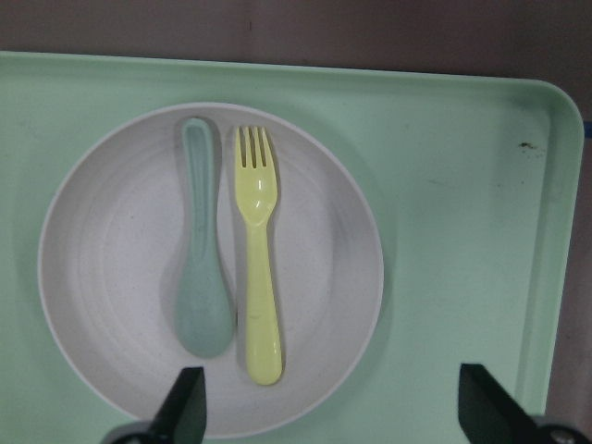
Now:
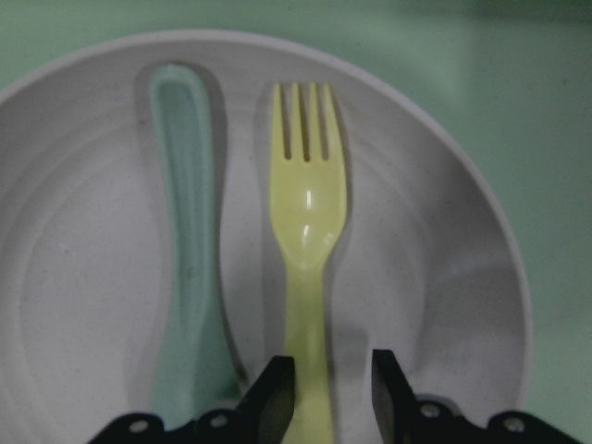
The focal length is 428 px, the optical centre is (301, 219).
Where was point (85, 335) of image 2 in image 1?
[139, 266]
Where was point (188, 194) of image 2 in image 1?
[200, 185]
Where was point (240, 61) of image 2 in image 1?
[228, 116]
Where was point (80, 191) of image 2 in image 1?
[141, 183]
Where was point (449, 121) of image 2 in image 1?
[343, 147]
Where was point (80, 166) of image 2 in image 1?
[143, 170]
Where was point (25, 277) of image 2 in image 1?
[108, 231]
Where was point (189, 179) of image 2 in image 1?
[201, 177]
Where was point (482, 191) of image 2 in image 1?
[349, 181]
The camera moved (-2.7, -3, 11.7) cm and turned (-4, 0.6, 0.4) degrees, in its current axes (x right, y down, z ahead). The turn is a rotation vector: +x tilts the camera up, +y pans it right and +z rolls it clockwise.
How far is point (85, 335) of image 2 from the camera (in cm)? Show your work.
Match in image 1: (139, 266)
Lens distortion: small
Without the rotation = (139, 266) rotated by (4, -0.6, -0.4) degrees = (135, 237)
Shift in y = 237 - 335 = -98 px
Pixels from centre = 237 - 219 = 18 px
Depth = (focal length * move down - pixels from centre * move ahead) / shift = (428 * (-3) - 18 * 11.7) / (-98) = (-1284 - 210.6) / (-98) = -1494.6 / (-98) = 15.3 cm
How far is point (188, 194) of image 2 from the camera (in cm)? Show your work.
Match in image 1: (200, 185)
Lens distortion: small
Without the rotation = (200, 185) rotated by (4, -0.6, -0.4) degrees = (194, 155)
Shift in y = 155 - 194 = -39 px
Pixels from centre = 155 - 219 = -64 px
Depth = (focal length * move down - pixels from centre * move ahead) / shift = (428 * (-3) - (-64) * 11.7) / (-39) = (-1284 - (-748.8)) / (-39) = -535.2 / (-39) = 13.7 cm
